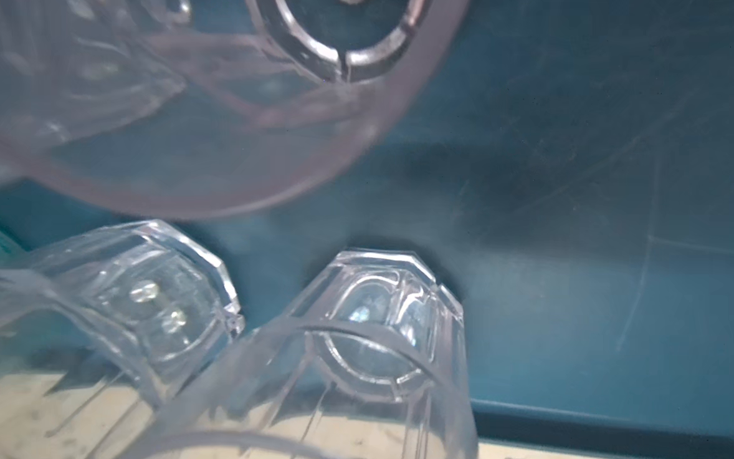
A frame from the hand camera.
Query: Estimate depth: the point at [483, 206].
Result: 14.3 cm
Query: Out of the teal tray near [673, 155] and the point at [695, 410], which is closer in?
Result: the teal tray near [673, 155]
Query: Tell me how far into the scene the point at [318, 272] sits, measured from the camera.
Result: 16.6 cm
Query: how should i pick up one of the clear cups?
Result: grip its sides gently, don't squeeze hard
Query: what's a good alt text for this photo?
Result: clear plastic-looking cups on a teal surface
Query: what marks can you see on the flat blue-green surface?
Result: it has thin, light scratches running across it.
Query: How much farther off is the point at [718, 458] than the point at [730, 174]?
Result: 2.1 cm
